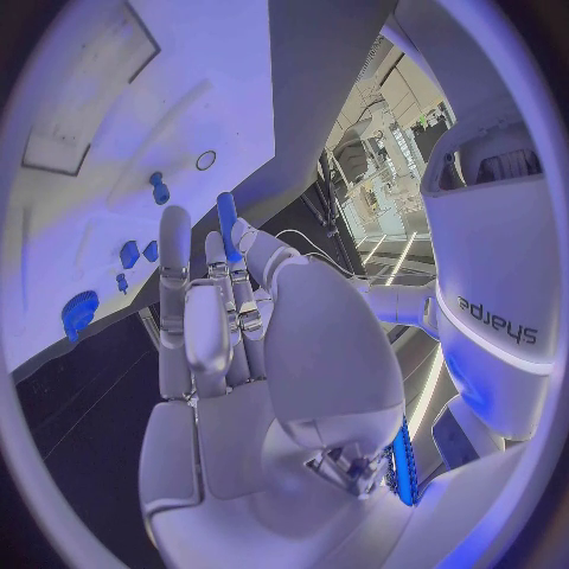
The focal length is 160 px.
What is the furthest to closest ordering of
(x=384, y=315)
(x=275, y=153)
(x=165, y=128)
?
(x=384, y=315) → (x=275, y=153) → (x=165, y=128)

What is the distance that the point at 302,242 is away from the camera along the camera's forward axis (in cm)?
68.6

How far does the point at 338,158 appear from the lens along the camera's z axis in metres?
1.429

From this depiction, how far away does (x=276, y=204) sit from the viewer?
1.636 feet

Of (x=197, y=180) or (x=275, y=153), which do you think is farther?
(x=275, y=153)

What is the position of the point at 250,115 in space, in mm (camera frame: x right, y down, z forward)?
(-27, -130, 120)

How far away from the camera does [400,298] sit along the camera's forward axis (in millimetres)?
362

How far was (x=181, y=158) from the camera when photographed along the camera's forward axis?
10.7 cm

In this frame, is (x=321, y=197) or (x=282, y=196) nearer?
(x=282, y=196)

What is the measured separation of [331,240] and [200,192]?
60.8 cm

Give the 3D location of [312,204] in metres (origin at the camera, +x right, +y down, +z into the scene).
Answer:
(0.150, -0.281, 0.665)

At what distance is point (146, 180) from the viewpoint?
0.095 m

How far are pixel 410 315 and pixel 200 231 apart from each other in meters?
0.532

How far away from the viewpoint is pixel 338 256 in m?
0.678

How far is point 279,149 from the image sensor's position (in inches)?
8.43

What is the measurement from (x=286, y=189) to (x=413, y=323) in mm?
469

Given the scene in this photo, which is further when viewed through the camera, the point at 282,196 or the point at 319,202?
the point at 319,202

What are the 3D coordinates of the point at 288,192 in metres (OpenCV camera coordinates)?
(0.033, -0.232, 0.476)

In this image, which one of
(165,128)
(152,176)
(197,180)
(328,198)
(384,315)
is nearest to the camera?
(165,128)

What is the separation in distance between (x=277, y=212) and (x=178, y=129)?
59.8 cm

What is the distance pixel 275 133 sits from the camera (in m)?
0.172

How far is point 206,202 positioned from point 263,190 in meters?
0.154

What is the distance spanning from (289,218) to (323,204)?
173mm
